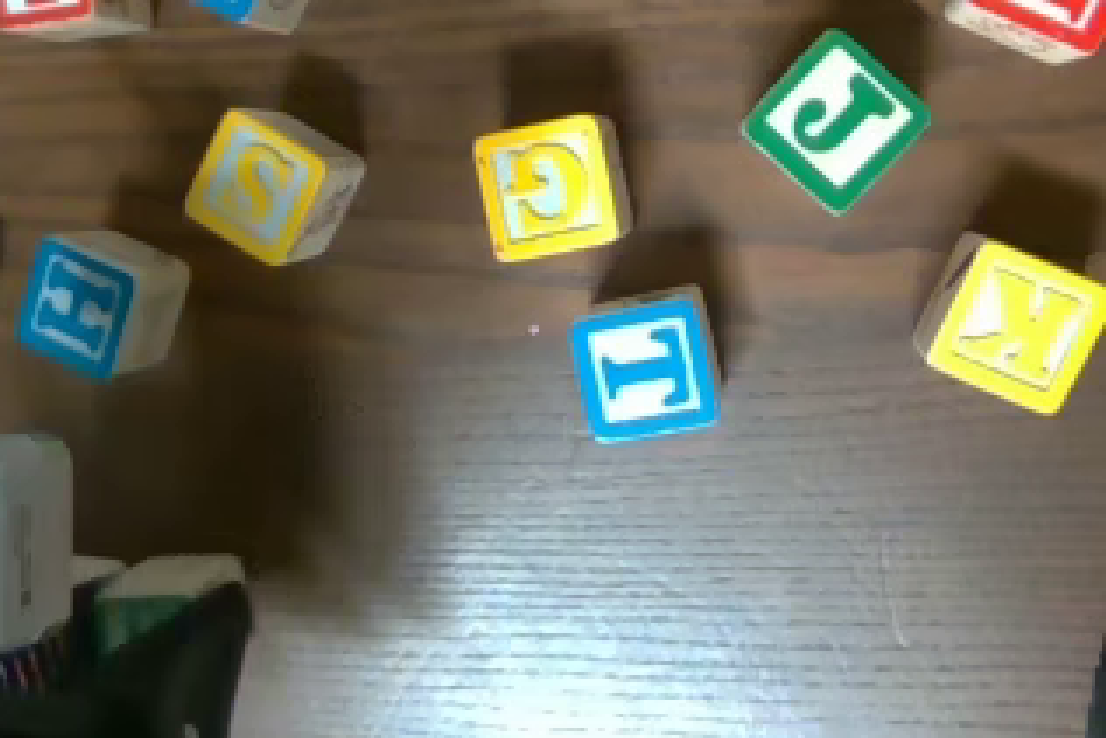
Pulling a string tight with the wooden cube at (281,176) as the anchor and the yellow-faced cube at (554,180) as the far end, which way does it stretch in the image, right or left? right
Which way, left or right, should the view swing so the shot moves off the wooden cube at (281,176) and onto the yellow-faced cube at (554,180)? right
